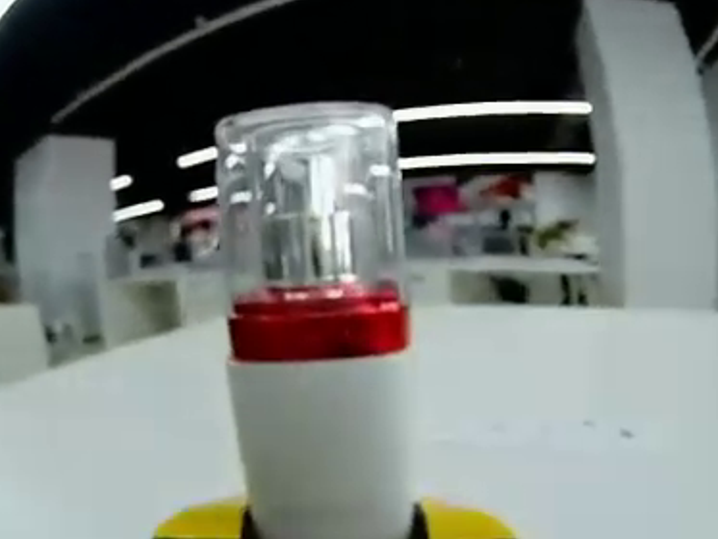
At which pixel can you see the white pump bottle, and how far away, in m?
(320, 443), 0.074 m

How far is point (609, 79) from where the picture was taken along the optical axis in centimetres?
202.0

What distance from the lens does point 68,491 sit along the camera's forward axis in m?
0.188

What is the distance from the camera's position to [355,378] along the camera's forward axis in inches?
2.98

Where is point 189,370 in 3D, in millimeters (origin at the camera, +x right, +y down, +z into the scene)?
(-215, 124, 475)

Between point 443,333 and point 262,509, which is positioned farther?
point 443,333

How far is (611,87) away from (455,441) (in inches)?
104.58

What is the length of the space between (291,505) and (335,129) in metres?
0.078

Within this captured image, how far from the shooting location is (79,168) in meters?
3.668

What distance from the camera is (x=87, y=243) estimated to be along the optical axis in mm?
3698

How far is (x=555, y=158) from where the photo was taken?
4.308 metres

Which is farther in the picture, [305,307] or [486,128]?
[486,128]

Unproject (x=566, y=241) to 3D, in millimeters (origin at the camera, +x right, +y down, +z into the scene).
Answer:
(2408, -386, 4320)

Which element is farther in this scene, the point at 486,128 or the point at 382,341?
the point at 486,128

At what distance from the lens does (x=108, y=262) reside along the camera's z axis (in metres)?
3.678

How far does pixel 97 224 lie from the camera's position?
12.504 feet

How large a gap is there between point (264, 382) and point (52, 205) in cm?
464.6

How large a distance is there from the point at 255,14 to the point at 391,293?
10.951 ft
